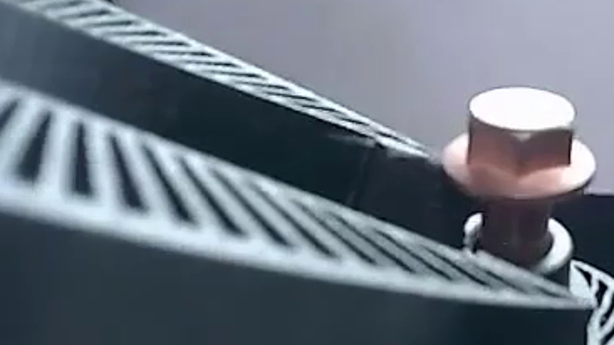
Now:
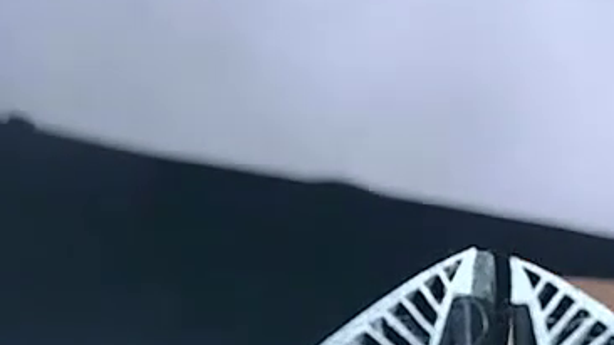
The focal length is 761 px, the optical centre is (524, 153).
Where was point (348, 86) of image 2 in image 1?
[501, 56]
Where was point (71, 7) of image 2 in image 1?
[254, 22]
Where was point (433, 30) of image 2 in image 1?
out of view
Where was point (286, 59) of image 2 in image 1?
[441, 37]
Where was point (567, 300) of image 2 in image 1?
on the gripper
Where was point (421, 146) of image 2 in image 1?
[578, 118]
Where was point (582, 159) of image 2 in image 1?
out of view
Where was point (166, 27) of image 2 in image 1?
[335, 25]
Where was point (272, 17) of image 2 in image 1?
out of view
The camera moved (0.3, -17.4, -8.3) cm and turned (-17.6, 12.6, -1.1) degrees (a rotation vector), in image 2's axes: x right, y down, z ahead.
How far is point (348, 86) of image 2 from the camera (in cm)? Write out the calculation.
In image 1: (501, 56)
Lens distortion: small
With the camera's turn undone = (501, 56) rotated by (17.6, -12.6, 1.1) degrees = (322, -211)
Shift in y = -211 - 86 = -297 px
Pixels from centre = -211 - 153 = -364 px
Depth = (focal length * move down - pixels from centre * move ahead) / shift = (761 * (-17.4) - (-364) * (-8.3)) / (-297) = (-13241.4 - 3021.2) / (-297) = -16262.6 / (-297) = 54.8 cm
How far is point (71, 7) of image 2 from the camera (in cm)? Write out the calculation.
In image 1: (254, 22)
Lens distortion: small
With the camera's turn undone = (254, 22) rotated by (17.6, -12.6, 1.1) degrees = (2, -285)
Shift in y = -285 - 7 = -292 px
Pixels from centre = -285 - 153 = -438 px
Depth = (focal length * move down - pixels from centre * move ahead) / shift = (761 * (-17.4) - (-438) * (-8.3)) / (-292) = (-13241.4 - 3635.4) / (-292) = -16876.8 / (-292) = 57.8 cm
